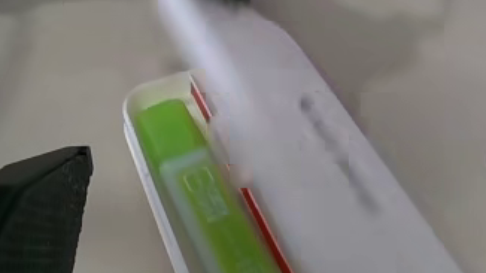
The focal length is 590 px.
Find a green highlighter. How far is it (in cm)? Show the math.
Pixel: (242, 269)
Edge pixels: (183, 222), (234, 194)
Size in the image = √((234 - 183)² + (222 - 194)²) = 58 px
Real size ≈ 2.6 cm
Distance = focal length × real size / size in the image = 590 × 2.6 / 58 = 26.4 cm
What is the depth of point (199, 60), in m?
0.256
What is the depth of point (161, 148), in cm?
28.9
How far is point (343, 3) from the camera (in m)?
0.359
